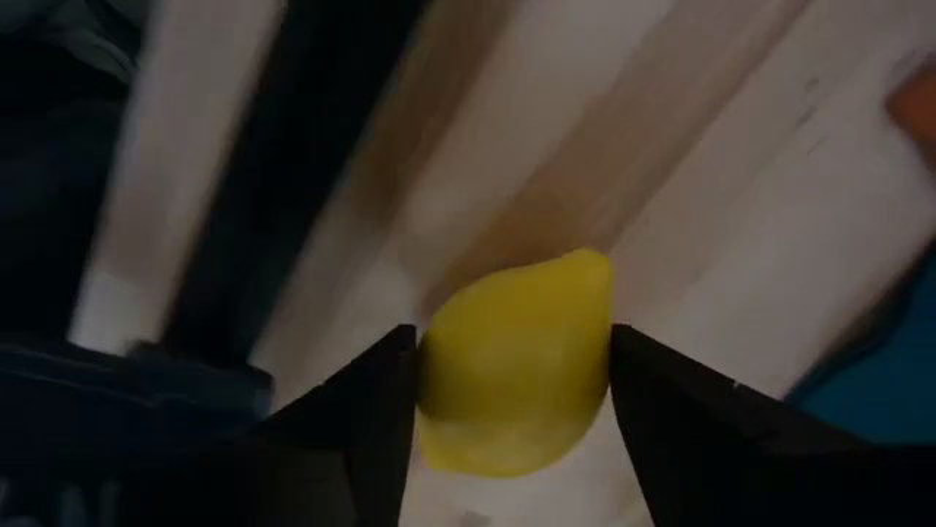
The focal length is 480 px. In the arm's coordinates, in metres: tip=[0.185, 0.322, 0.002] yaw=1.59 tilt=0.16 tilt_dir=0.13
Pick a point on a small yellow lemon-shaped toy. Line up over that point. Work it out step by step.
Small yellow lemon-shaped toy: pixel (515, 363)
Where the gripper would land: (515, 351)
Offset right in the image ≈ -0.003 m
Offset up in the image ≈ 0.011 m, ignoring height (the point only appears below the landing spot because of the viewpoint)
Image right, in the arm's axes = (cos(yaw), sin(yaw)) = (cos(1.59), sin(1.59)) = (-0.019, 1.000)
Image up, in the arm's axes = (-sin(yaw), cos(yaw)) = (-1.000, -0.019)
Move = offset right × image right + offset up × image up = -0.003 × (-0.019, 1.000) + 0.011 × (-1.000, -0.019) = (-0.011, -0.003) m
New position = tip + move = (0.185, 0.322) + (-0.011, -0.003) = (0.174, 0.319) m
Distance to move = √((-0.011)² + (-0.003)²) = 0.011 m
Lined up before moving (within 0.02 m)? 0.011 < 0.02, so yes
